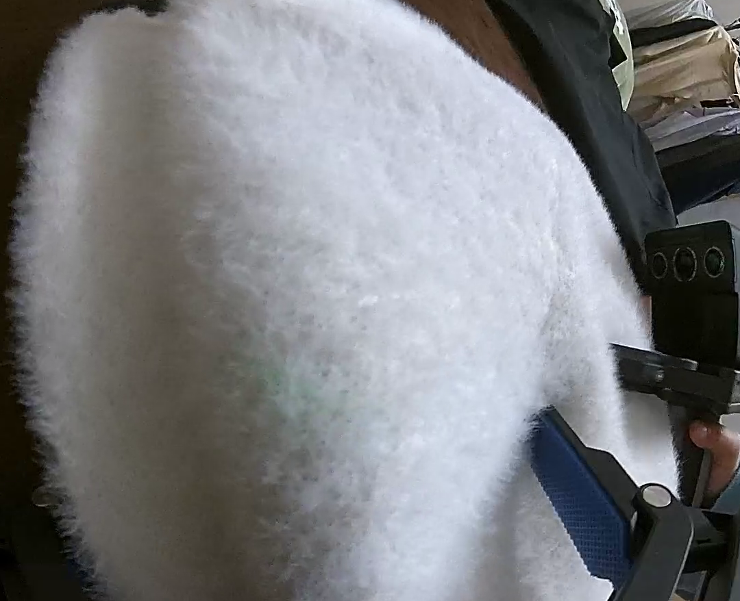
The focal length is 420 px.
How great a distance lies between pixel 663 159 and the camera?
1052mm

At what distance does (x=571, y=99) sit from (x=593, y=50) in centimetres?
18.8

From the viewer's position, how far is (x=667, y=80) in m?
1.059

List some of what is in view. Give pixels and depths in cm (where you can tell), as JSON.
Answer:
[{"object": "dark garment", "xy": [556, 27], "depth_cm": 41.5}, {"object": "folded white fluffy garment", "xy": [316, 261]}]

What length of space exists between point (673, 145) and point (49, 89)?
145.8 cm

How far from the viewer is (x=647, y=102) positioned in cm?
116.5

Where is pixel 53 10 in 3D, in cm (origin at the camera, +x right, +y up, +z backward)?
(-9.7, 9.0, -7.9)

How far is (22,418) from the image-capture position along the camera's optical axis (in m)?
0.069

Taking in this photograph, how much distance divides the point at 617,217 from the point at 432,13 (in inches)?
13.66

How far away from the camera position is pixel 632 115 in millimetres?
1180

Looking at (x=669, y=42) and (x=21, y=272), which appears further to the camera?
(x=669, y=42)

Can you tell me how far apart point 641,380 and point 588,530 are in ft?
0.346

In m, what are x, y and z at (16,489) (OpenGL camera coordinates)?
(-0.081, -0.045, -0.064)

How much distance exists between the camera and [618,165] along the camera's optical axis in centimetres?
47.0

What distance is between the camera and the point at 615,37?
0.574 meters

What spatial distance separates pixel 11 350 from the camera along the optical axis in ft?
0.233
